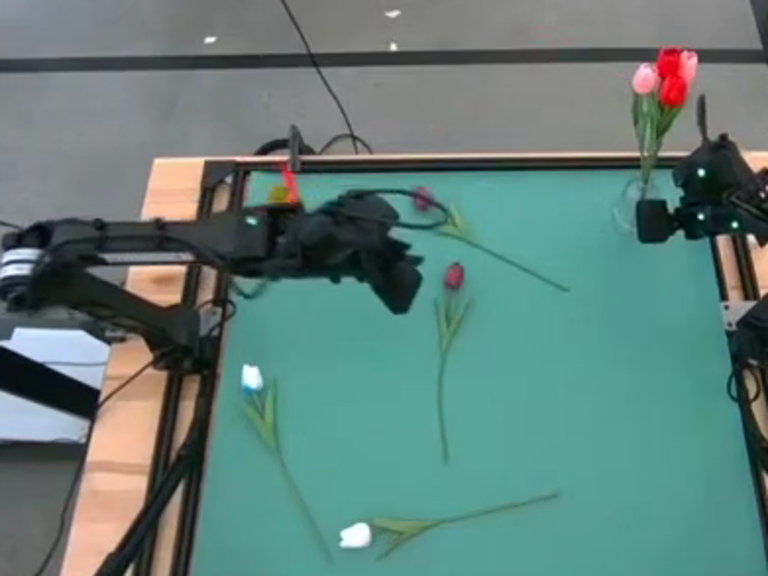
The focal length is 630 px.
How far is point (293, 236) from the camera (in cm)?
70.0
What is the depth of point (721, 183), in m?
0.813
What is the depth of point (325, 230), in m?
0.678
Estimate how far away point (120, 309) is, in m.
0.805
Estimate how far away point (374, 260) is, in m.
0.799
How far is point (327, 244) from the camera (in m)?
0.686
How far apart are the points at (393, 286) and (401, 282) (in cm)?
1.5
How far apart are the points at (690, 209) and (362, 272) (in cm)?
47.8
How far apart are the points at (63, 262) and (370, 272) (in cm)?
33.6
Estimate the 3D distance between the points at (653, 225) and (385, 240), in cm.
38.1
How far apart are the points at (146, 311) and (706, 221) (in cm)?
78.2
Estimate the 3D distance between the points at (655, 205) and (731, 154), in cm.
13.7
